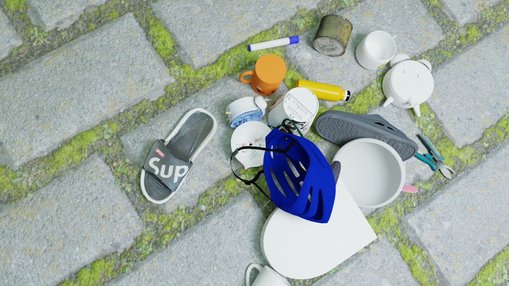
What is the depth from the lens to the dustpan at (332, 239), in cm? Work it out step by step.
Edges: (267, 262), (358, 205)
True size parallel to the image plane: about 26.3 cm
Size in the image = sqrt((358 - 267)^2 + (262 - 205)^2) = 107 px
Focal length: about 360 px
Distance = focal length * true size / size in the image = 360 * 26.3 / 107 = 88.5 cm
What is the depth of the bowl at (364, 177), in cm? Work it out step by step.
Edges: (352, 140), (392, 201)
True size parallel to the image plane: about 18.3 cm
Size in the image = sqrt((392 - 352)^2 + (201 - 140)^2) = 73 px
Distance = focal length * true size / size in the image = 360 * 18.3 / 73 = 90.2 cm
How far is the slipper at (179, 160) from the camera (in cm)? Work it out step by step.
Edges: (204, 109), (146, 198)
True size parallel to the image plane: about 26.1 cm
Size in the image = sqrt((204 - 146)^2 + (198 - 109)^2) = 106 px
Distance = focal length * true size / size in the image = 360 * 26.1 / 106 = 88.6 cm
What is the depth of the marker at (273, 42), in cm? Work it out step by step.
Edges: (248, 48), (299, 38)
True size parallel to the image plane: about 14.3 cm
Size in the image = sqrt((299 - 248)^2 + (48 - 38)^2) = 52 px
Distance = focal length * true size / size in the image = 360 * 14.3 / 52 = 99.0 cm
